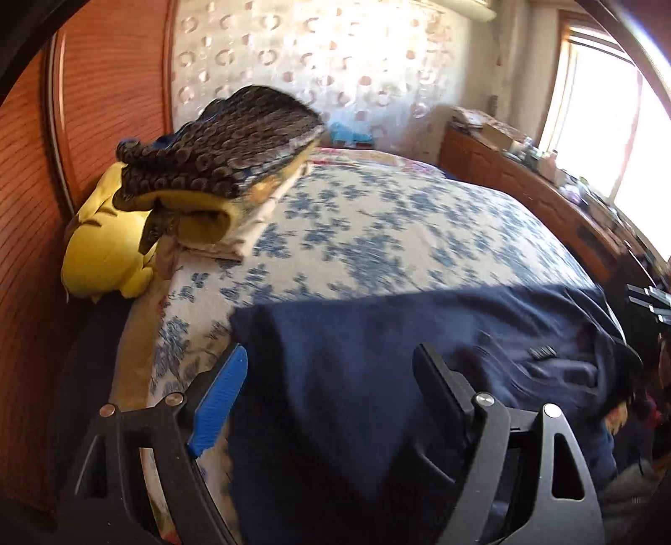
Q: Which is nearer to the camera, would you say: the navy blue garment at pixel column 377, row 377 or the spot at pixel column 344, row 215?
a: the navy blue garment at pixel column 377, row 377
b: the spot at pixel column 344, row 215
A: a
Q: When you look at this picture and think about how far things are from the camera, which would you say is nearer, the spot at pixel column 424, row 99 or the blue-flowered cover at pixel column 377, row 226?
a: the spot at pixel column 424, row 99
b: the blue-flowered cover at pixel column 377, row 226
A: b
Q: Do you think the spot at pixel column 125, row 313 or the spot at pixel column 342, row 325 is closer to the camera?
a: the spot at pixel column 125, row 313
b: the spot at pixel column 342, row 325
A: b
Q: What's the straight distance from the blue-flowered cover at pixel column 377, row 226 over to the navy blue garment at pixel column 377, row 377?
a: 4 inches
b: 13 inches
c: 8 inches
d: 3 inches
A: c
Q: What's the z-distance of the spot at pixel column 498, row 331 from the camera?
a: 5 inches
b: 7 inches
A: b
Q: How far into the scene is the spot at pixel column 332, row 106, counting from the camera?
a: 43 inches
b: 68 inches
c: 17 inches
d: 27 inches
A: b
Q: Could you estimate how far the spot at pixel column 401, row 105 is from the camera?
a: 33 inches
b: 68 inches
A: b
Q: How far apart are the spot at pixel column 424, row 99 and the spot at pixel column 332, row 106 in real space, point to point?
a: 20 inches
b: 49 inches
c: 31 inches
A: c
